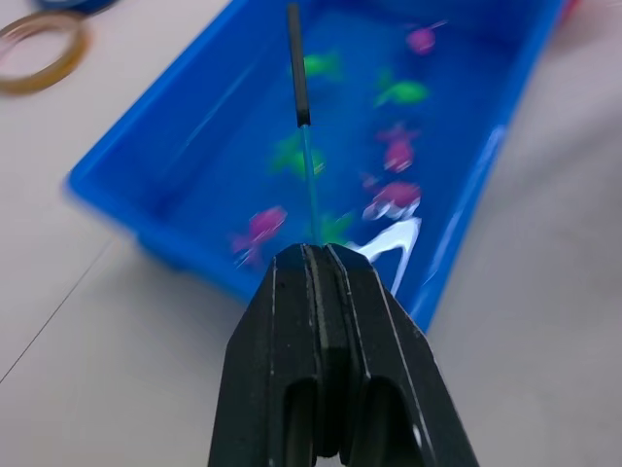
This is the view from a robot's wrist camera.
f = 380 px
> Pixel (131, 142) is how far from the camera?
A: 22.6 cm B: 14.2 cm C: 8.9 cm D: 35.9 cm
A
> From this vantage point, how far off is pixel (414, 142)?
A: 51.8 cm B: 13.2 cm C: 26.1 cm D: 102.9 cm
C
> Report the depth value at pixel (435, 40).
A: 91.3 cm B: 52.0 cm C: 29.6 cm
C
